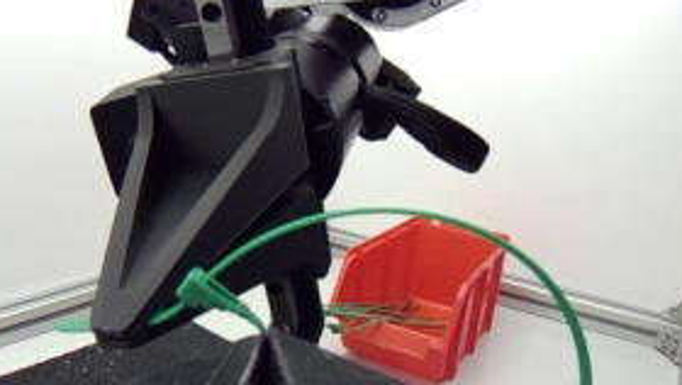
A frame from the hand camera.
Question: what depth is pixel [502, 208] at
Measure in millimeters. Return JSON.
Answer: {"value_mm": 814}

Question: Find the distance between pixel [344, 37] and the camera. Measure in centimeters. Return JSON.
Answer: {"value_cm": 23.3}

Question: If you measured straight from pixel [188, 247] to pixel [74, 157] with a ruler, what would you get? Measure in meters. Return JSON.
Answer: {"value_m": 0.615}

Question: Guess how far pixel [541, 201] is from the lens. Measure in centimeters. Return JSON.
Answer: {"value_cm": 77.8}

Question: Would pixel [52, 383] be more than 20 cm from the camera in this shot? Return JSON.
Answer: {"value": true}

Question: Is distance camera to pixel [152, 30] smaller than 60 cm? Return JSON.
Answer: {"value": true}

